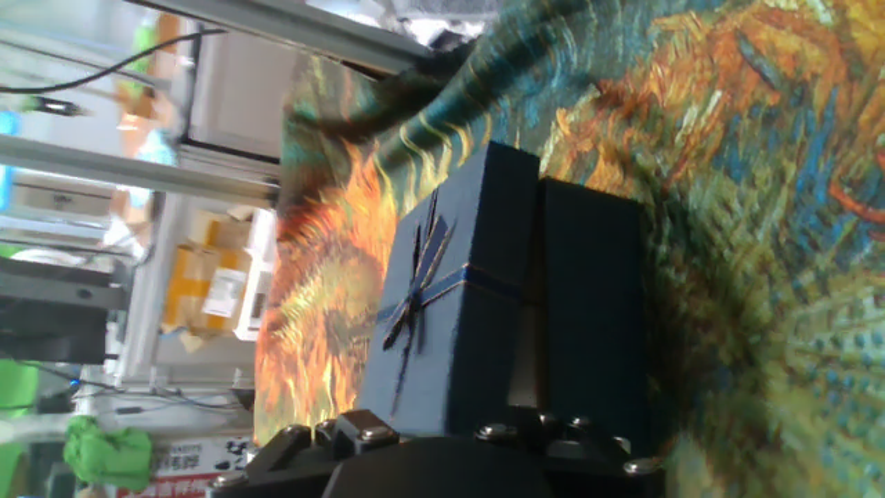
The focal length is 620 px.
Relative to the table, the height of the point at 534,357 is nine centimetres.
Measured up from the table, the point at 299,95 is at seven centimetres.
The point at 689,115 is zero centimetres above the table.
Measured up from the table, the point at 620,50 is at zero centimetres.
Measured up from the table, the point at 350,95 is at five centimetres.
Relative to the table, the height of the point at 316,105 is six centimetres.
